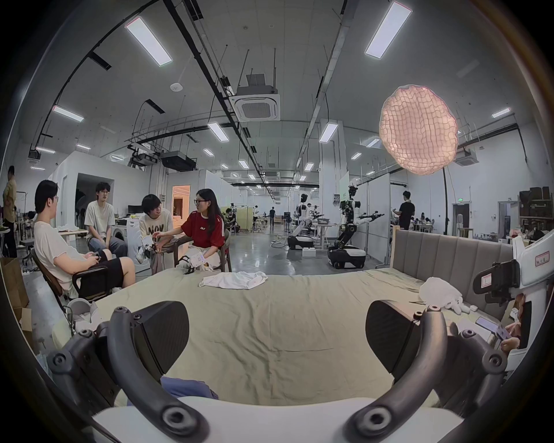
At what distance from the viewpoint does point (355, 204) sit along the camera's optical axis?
8.709 ft

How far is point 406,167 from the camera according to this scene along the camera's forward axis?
1.233 m

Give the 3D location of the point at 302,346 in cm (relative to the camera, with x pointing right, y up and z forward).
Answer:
(8.7, -43.2, 45.5)

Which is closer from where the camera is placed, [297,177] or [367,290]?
[367,290]

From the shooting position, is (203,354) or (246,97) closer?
(203,354)

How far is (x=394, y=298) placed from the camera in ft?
2.298

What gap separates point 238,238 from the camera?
6131mm

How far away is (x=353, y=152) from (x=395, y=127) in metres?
6.789

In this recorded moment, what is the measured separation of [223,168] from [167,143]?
316.9 centimetres

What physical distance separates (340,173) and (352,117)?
2439 millimetres

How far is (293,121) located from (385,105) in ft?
19.259

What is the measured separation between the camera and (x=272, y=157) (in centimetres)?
809.1

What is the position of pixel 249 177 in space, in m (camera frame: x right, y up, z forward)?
(-1.405, 2.262, 8.050)

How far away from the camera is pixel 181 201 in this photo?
7014 mm

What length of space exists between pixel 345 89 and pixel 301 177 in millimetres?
4537

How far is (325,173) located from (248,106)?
13.708 ft

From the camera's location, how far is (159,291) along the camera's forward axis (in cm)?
75.2

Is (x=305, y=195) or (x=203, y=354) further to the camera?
(x=305, y=195)

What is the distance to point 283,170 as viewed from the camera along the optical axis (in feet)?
26.681

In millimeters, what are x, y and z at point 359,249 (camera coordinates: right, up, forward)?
(1539, -527, 2816)

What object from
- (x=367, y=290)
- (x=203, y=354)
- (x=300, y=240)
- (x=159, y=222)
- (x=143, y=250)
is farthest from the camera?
(x=300, y=240)

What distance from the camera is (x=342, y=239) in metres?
2.887

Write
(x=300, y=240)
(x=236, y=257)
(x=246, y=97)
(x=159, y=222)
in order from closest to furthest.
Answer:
(x=159, y=222)
(x=246, y=97)
(x=236, y=257)
(x=300, y=240)
